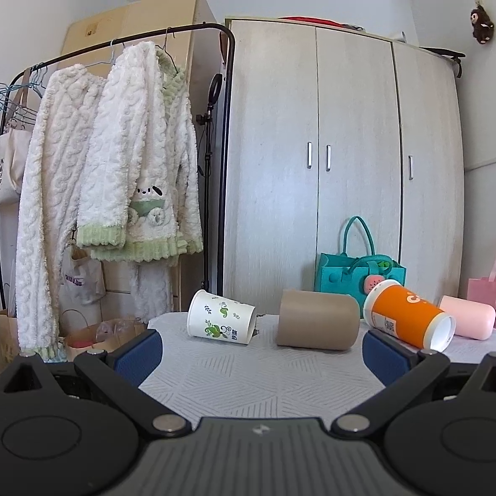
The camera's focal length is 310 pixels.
Q: If I poke the orange paper cup near (393,309) on its left side, will it slide toward the centre of the photo?
A: no
Q: Put a dot at the midpoint of the orange paper cup near (393,309) and the white paper cup near (214,317): is the orange paper cup near (393,309) to the dot's left or right?
A: right
